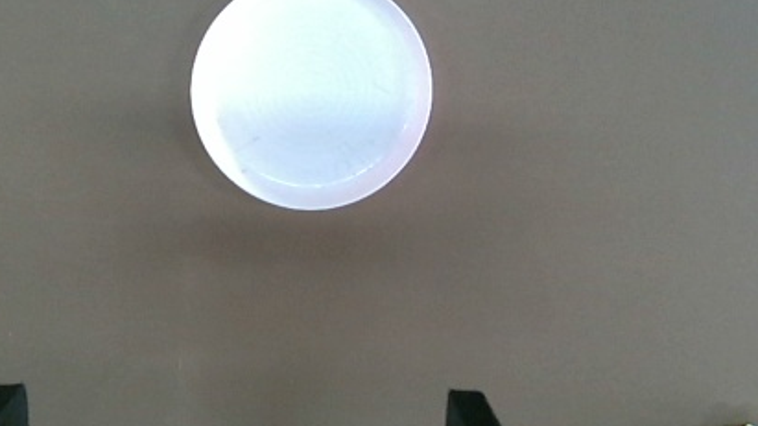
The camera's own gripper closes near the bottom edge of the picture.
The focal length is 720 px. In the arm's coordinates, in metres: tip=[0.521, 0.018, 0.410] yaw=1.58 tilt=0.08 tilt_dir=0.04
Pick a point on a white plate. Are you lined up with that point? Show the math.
White plate: at (312, 83)
Going straight down, the gripper lands at: (269, 121)
Gap right in the image ≈ 0.034 m
Gap up in the image ≈ 0.029 m
Image right, in the arm's axes = (cos(yaw), sin(yaw)) = (cos(1.58), sin(1.58)) = (-0.009, 1.000)
Image up, in the arm's axes = (-sin(yaw), cos(yaw)) = (-1.000, -0.009)
Move = gap right × image right + gap up × image up = 0.034 × (-0.009, 1.000) + 0.029 × (-1.000, -0.009) = (-0.029, 0.034) m
New position = tip + move = (0.521, 0.018) + (-0.029, 0.034) = (0.492, 0.052) m
Distance to move = √((-0.029)² + 0.034²) = 0.045 m
Lined up (within 0.02 m)? 0.045 ≥ 0.02, so no
